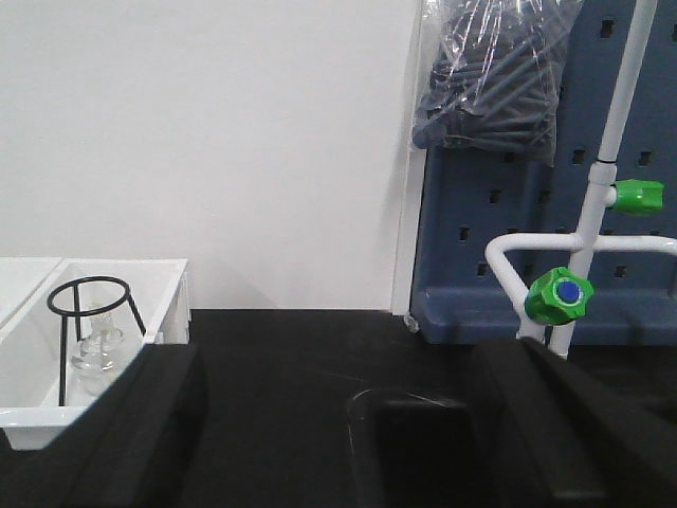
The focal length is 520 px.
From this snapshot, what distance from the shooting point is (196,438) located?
0.113 m

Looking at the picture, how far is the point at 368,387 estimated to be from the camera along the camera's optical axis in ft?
2.103

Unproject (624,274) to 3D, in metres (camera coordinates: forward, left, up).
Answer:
(0.775, -0.421, -0.052)

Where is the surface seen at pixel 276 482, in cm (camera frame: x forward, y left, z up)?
(51.2, 5.9, -23.5)

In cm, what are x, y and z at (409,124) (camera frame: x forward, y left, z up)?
(69.4, -9.6, 15.2)

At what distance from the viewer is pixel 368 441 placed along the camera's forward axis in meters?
0.563

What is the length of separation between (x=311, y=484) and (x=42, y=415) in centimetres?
25.9

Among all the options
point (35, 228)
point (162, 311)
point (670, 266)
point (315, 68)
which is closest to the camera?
point (162, 311)

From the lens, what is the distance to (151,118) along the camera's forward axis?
0.668m

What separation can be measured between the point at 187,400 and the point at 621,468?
0.074 m

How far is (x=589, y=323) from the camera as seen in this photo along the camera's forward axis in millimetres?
710

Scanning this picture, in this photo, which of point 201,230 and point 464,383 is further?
point 201,230

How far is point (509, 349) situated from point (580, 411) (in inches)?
0.93

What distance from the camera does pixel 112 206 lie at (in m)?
0.714

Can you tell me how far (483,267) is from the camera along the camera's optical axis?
0.756 m

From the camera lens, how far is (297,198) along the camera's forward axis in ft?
2.380

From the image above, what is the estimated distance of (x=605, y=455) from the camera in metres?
0.078

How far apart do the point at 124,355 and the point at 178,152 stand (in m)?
0.262

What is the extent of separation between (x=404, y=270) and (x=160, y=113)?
0.396m

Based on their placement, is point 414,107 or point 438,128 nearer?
point 438,128

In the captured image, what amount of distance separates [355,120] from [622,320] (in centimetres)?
45.3

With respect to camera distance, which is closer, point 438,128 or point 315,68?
point 438,128

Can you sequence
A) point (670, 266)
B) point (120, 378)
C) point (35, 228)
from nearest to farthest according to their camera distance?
point (120, 378), point (35, 228), point (670, 266)
